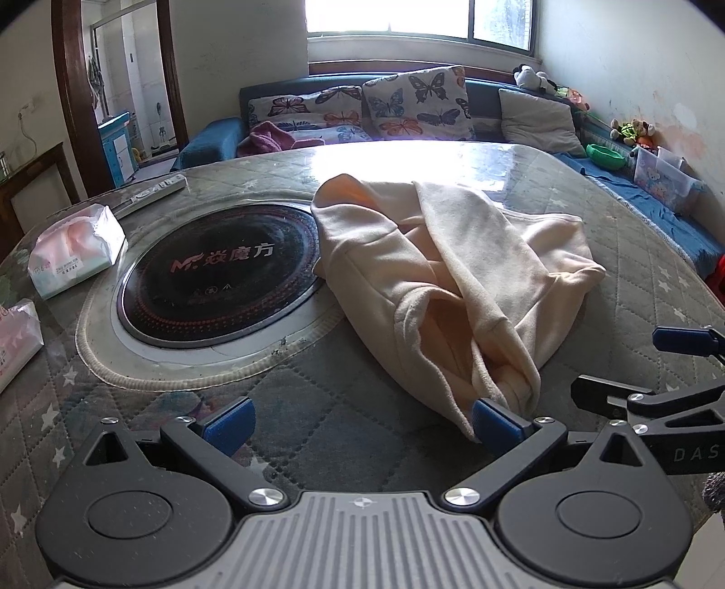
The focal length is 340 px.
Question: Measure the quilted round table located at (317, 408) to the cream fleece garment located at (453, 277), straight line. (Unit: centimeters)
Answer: 12.2 cm

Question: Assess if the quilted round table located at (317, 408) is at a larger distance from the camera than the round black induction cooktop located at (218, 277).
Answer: no

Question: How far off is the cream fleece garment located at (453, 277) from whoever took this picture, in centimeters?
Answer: 22.0 cm

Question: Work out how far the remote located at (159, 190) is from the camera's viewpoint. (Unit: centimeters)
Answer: 42.6 cm

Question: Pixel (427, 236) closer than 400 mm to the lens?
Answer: yes

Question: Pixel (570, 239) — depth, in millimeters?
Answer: 313 mm

